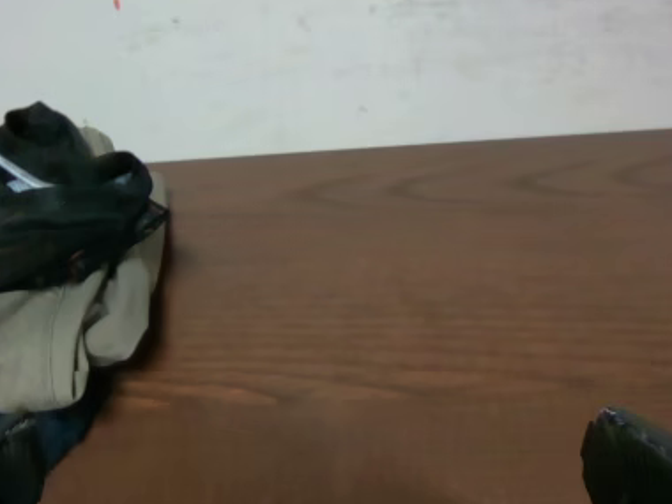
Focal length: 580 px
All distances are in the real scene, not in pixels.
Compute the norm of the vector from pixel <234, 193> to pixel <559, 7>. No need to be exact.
14 in.
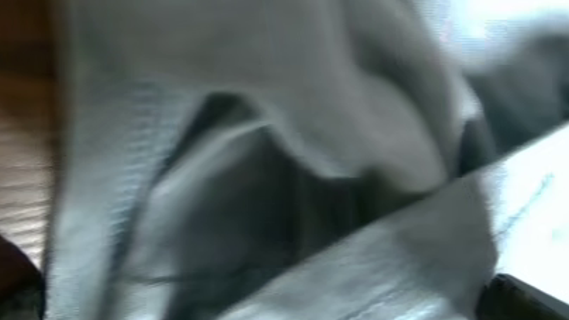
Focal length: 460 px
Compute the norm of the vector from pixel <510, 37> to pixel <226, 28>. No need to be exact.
4 in.
